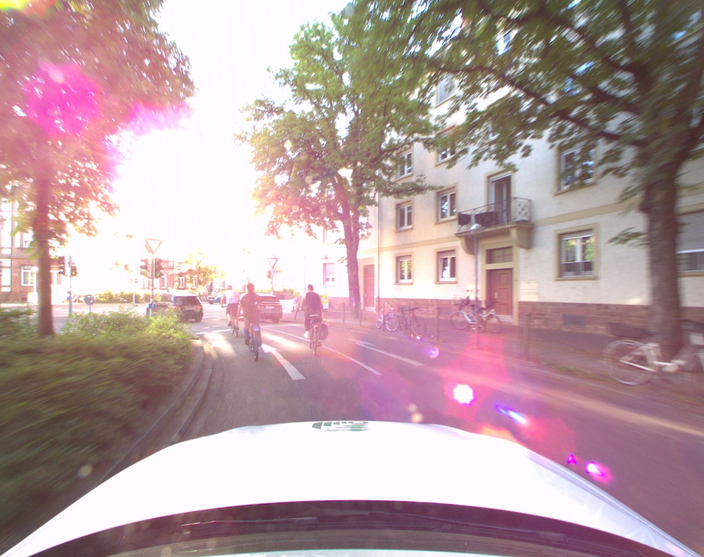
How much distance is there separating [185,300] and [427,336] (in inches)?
477

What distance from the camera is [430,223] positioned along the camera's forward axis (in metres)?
18.4

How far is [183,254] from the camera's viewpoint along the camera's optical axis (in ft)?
155

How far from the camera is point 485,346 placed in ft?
30.3

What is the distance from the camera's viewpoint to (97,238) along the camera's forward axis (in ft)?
27.1

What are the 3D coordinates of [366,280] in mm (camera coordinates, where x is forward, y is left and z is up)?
(23432, -933, -146)

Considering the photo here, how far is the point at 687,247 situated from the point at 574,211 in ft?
10.9

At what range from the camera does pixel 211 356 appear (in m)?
7.71

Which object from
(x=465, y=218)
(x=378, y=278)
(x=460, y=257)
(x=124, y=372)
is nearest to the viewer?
(x=124, y=372)

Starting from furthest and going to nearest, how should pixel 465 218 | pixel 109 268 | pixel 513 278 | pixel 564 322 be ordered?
pixel 109 268
pixel 465 218
pixel 513 278
pixel 564 322

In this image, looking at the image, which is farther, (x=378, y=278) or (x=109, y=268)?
(x=109, y=268)

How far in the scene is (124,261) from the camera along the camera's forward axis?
4053cm

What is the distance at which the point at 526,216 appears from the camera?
13866 mm

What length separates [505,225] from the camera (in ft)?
44.8

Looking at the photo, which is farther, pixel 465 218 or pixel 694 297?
pixel 465 218

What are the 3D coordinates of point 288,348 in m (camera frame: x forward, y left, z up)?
(9.33, 1.77, -1.89)

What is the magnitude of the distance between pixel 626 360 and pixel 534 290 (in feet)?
27.0

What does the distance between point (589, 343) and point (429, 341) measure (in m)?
4.17

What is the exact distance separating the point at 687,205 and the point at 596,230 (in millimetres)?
2292

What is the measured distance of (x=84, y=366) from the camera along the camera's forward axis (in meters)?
3.22

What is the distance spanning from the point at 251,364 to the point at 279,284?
194 ft

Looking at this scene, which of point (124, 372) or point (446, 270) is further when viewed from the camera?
point (446, 270)

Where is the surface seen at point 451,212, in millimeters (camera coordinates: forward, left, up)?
(18037, -5019, 3319)
